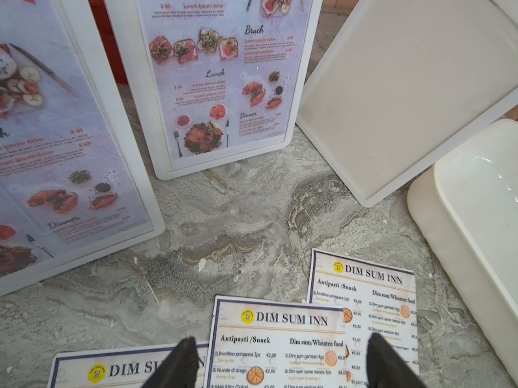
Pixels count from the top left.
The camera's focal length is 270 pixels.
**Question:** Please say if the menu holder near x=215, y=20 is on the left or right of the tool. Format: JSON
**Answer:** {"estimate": "left"}

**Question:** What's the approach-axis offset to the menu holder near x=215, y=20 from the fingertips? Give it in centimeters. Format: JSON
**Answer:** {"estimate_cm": 17.1}

